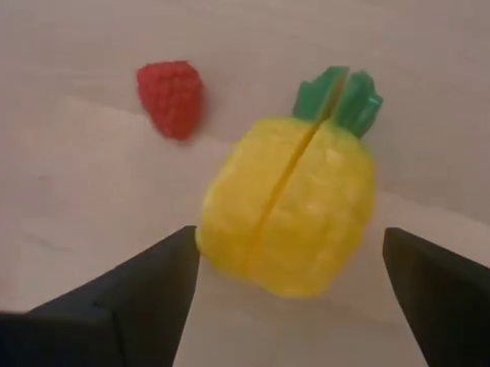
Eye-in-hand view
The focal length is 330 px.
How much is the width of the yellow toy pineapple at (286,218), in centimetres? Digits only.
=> 4.3
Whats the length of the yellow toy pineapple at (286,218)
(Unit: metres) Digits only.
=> 0.072
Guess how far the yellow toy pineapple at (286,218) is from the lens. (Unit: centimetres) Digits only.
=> 8.6
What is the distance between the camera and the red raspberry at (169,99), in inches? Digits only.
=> 4.6
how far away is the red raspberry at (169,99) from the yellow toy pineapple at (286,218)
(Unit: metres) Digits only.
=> 0.063
